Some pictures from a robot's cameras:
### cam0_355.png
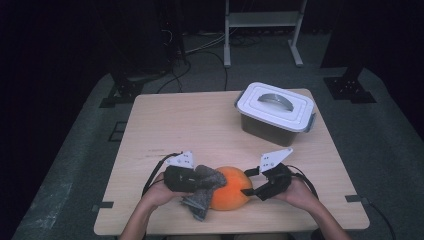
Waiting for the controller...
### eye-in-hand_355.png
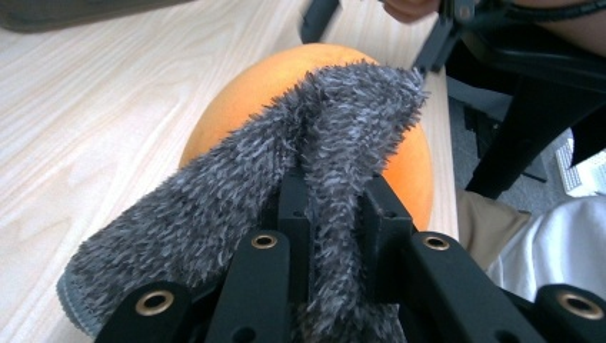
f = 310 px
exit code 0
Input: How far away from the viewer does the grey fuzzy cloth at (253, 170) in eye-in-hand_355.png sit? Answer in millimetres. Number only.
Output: 94
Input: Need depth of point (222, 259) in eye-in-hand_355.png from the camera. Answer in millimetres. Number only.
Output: 90
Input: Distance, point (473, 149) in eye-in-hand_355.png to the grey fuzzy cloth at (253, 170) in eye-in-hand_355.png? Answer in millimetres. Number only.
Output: 1438
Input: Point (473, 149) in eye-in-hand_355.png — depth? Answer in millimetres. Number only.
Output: 1321
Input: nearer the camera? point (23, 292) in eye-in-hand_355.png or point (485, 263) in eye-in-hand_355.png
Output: point (23, 292) in eye-in-hand_355.png
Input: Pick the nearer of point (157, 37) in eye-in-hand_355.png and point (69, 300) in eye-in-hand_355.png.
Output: point (69, 300) in eye-in-hand_355.png
